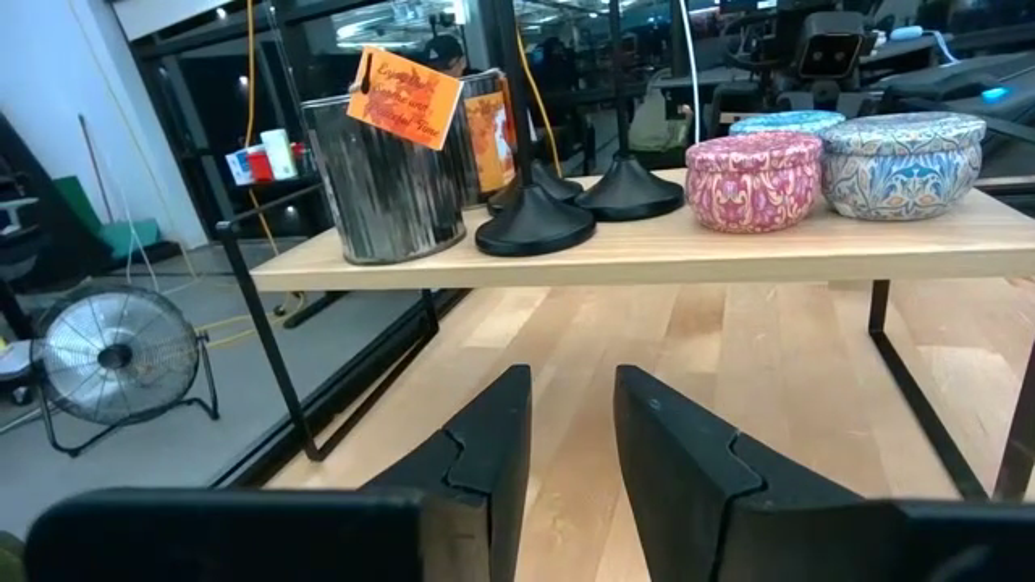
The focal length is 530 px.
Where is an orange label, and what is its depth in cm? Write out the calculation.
Pixel: (405, 99)
Endpoints: (357, 81), (452, 115)
Apparent span = √((452 - 357)² + (115 - 81)²) = 101 px
Actual span ≈ 4.8 cm
Depth = focal length · actual span / apparent span = 530 · 4.8 / 101 = 25.2 cm
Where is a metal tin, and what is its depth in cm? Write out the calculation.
Pixel: (393, 186)
Endpoints: (326, 190), (449, 155)
Apparent span = √((449 - 326)² + (190 - 155)²) = 128 px
Actual span ≈ 7.2 cm
Depth = focal length · actual span / apparent span = 530 · 7.2 / 128 = 29.8 cm
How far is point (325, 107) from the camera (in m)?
0.271
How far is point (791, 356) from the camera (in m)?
0.421
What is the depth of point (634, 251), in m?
0.262
